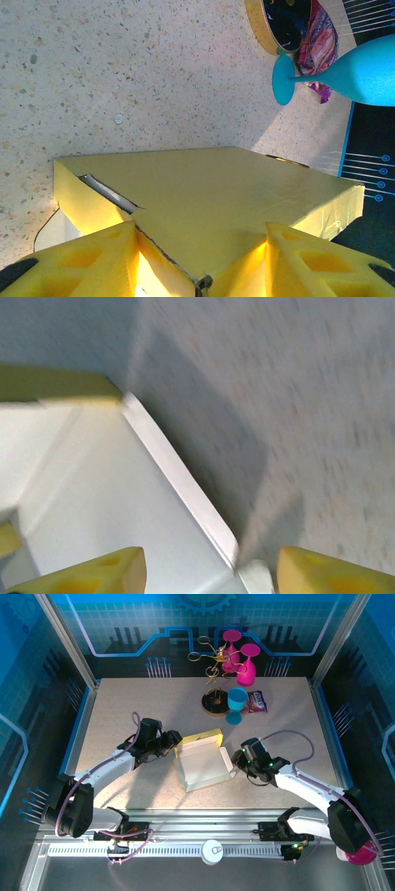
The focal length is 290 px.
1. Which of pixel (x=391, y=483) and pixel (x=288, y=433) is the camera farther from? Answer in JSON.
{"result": "pixel (x=288, y=433)"}
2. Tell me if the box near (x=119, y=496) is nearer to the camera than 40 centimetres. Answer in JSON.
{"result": true}
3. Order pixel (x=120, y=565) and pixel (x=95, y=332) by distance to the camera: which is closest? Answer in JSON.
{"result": "pixel (x=120, y=565)"}
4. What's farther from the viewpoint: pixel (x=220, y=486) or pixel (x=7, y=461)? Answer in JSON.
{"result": "pixel (x=7, y=461)"}
